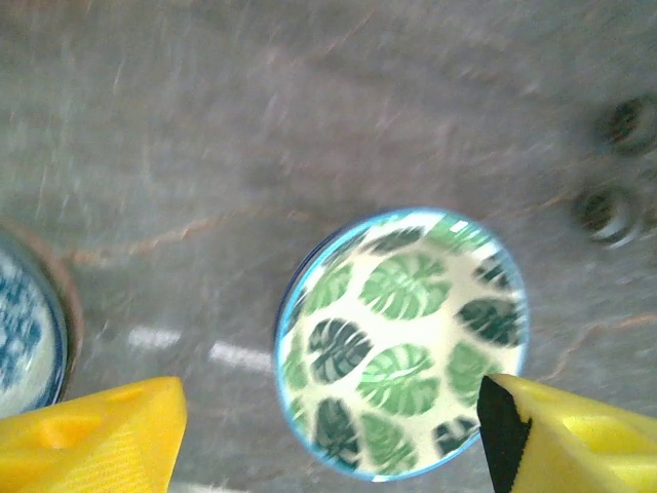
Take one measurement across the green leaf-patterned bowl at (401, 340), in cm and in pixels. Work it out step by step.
Real size ≈ 12.2 cm
Edge pixels: (319, 458), (472, 222)
Size in pixels = √((472 - 319)² + (458 - 222)²) = 281 px
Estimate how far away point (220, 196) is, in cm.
22.2
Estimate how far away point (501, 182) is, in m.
0.243
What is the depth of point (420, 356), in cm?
22.6
